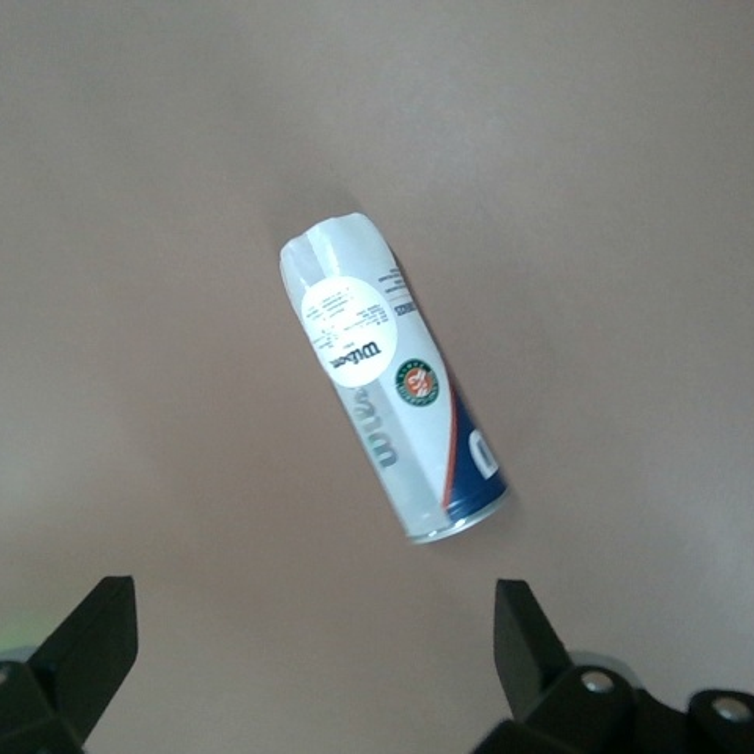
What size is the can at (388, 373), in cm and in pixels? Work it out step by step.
True size ~ 21.3 cm
Edges: (315, 226), (465, 527)
Size in pixels = sqrt((465 - 315)**2 + (527 - 226)**2) = 336 px
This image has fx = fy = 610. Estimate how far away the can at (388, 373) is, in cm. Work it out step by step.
Depth = focal length * true size / size in pixels = 610 * 21.3 / 336 = 38.7 cm
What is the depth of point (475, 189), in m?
0.42
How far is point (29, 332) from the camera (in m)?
0.53
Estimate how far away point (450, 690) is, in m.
0.47
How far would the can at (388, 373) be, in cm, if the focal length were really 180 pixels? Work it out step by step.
Depth = focal length * true size / size in pixels = 180 * 21.3 / 336 = 11.4 cm
